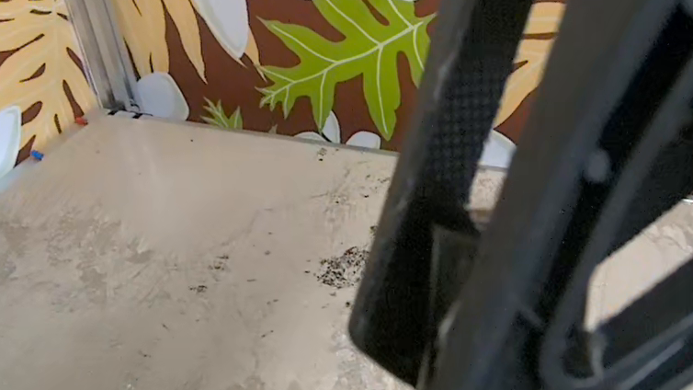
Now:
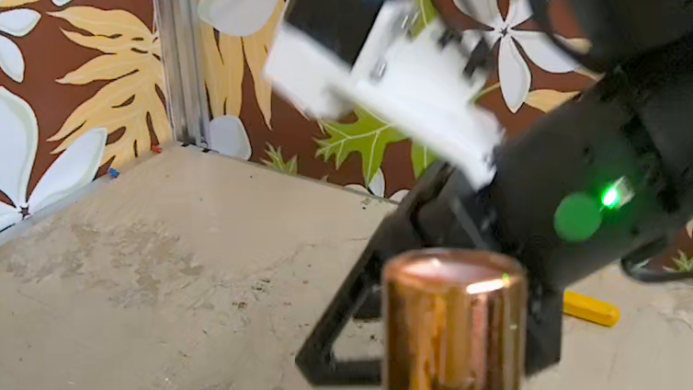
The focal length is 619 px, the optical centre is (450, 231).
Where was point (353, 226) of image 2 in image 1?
[312, 182]
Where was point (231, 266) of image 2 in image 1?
[182, 245]
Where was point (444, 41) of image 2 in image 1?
moved
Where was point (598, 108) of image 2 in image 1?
moved
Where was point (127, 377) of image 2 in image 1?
out of view
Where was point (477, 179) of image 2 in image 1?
moved
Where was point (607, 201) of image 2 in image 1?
moved
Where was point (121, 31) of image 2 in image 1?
out of view
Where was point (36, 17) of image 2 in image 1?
out of view
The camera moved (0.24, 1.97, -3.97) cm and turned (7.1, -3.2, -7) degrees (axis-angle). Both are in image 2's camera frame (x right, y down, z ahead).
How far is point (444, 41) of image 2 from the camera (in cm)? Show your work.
In image 1: it moved, so can't triangulate
Depth ~ 22.4 cm
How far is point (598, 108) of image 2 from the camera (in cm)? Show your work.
In image 1: it moved, so can't triangulate
Depth ~ 20.4 cm
